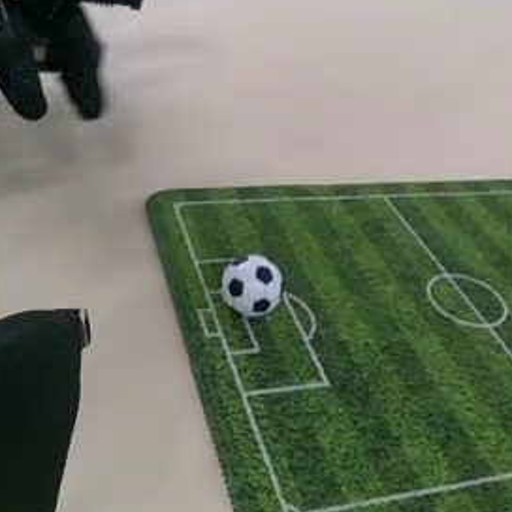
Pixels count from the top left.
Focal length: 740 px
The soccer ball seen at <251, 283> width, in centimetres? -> 2.1 centimetres
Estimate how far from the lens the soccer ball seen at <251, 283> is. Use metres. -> 0.255 metres
